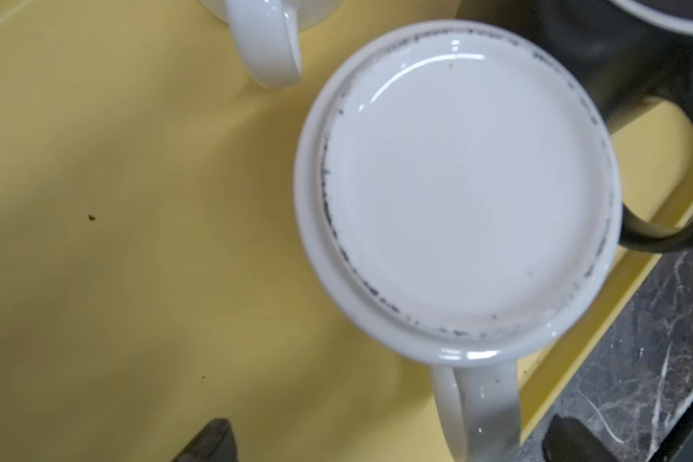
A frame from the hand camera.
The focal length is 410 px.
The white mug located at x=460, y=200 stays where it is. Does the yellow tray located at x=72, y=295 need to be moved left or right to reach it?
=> right
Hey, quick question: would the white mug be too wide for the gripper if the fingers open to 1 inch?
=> yes
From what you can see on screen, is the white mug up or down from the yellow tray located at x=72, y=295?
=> up
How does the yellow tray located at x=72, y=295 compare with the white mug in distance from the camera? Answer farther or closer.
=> farther
